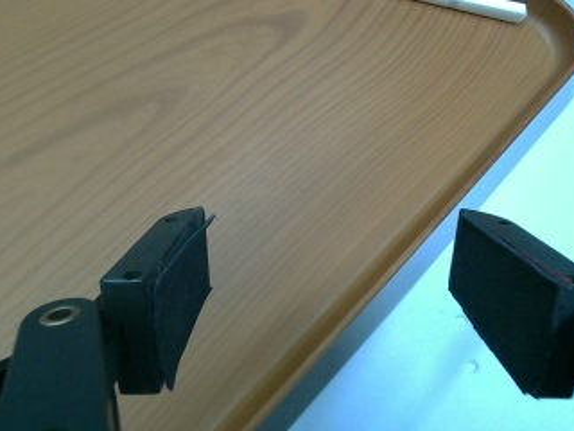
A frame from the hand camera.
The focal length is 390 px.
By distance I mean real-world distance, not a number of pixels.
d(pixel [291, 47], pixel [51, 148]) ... 116 mm
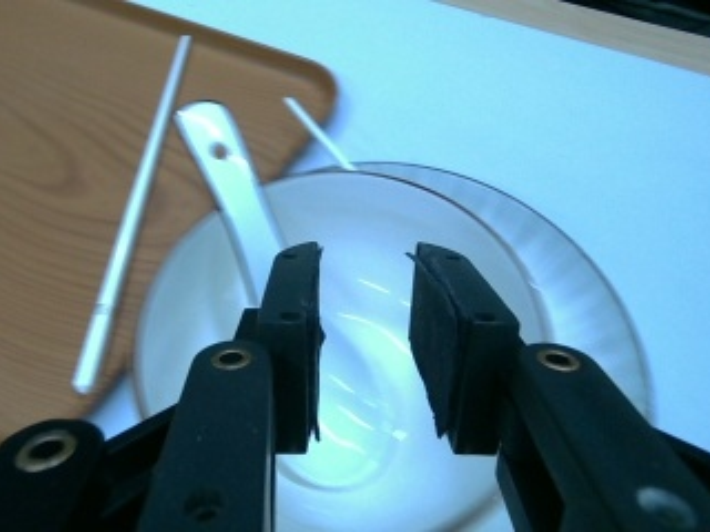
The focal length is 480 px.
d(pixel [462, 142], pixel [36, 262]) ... 234 mm
